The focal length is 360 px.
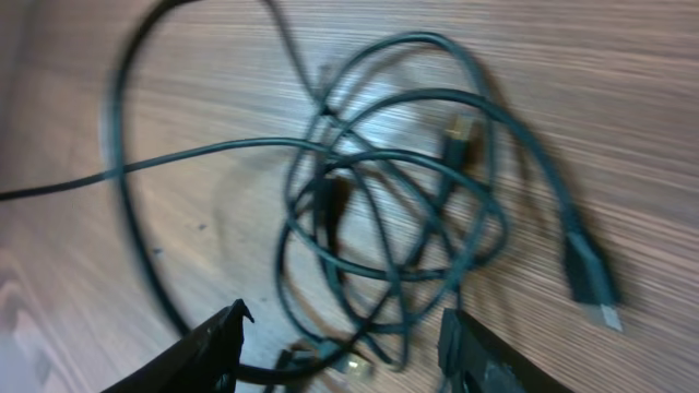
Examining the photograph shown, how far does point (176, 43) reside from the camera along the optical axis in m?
0.339

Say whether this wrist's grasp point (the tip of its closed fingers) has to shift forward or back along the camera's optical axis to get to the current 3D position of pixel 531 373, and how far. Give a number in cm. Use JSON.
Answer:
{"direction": "back", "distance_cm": 3.4}

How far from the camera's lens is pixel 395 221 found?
0.210m

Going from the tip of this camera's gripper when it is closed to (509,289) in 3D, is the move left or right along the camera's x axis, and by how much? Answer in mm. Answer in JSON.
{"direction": "right", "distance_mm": 82}

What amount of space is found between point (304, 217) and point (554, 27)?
0.179 meters

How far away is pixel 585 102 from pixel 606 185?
0.131 feet

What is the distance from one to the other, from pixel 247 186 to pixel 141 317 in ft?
0.604

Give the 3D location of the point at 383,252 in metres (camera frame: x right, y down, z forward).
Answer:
(0.023, 0.034, 0.211)

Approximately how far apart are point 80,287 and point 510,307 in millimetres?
455

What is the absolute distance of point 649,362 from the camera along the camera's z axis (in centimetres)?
14.7

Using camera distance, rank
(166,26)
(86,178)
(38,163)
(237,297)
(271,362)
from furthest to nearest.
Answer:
(38,163)
(86,178)
(166,26)
(237,297)
(271,362)

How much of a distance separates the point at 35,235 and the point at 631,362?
642mm

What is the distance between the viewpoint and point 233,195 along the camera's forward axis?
283mm

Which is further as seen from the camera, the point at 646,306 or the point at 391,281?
the point at 391,281

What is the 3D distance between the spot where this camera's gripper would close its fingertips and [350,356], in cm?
14.0

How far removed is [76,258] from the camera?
1.362ft

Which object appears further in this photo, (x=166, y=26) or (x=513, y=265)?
(x=166, y=26)

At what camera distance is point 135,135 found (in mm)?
365

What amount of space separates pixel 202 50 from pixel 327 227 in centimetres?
20.9

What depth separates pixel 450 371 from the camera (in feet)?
0.293

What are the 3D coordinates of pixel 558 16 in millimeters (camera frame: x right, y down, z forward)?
(105, -88, 173)

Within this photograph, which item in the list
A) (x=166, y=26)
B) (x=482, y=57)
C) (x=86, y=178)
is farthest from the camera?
(x=86, y=178)

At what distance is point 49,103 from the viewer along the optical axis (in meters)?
0.488

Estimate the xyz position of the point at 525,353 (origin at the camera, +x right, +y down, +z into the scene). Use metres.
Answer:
(0.087, 0.076, 0.170)

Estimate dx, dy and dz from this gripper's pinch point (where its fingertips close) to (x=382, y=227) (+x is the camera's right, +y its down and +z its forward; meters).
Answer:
(0.022, -0.016, 0.115)

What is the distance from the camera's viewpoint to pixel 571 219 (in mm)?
161

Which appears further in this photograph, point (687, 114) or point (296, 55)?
point (296, 55)
